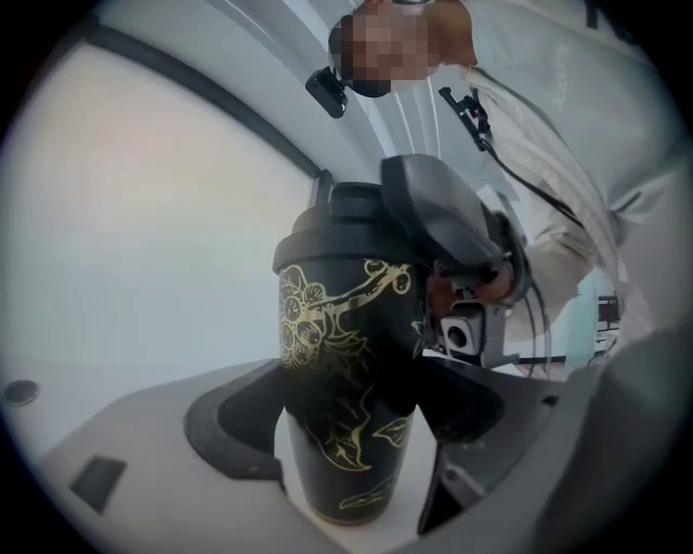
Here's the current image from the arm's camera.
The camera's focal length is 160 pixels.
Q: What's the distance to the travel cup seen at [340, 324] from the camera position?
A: 0.08 meters
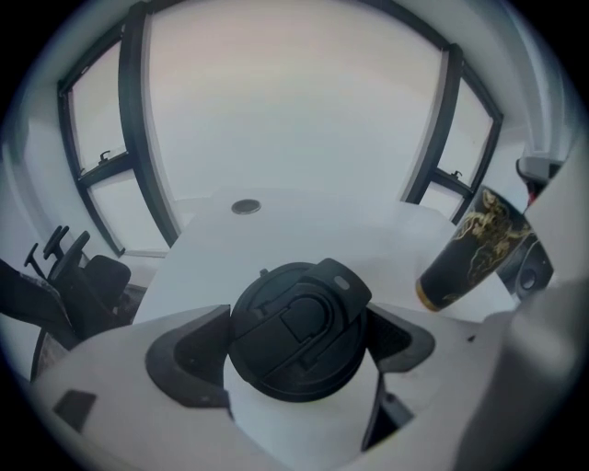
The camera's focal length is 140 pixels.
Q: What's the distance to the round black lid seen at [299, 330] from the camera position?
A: 0.08 meters
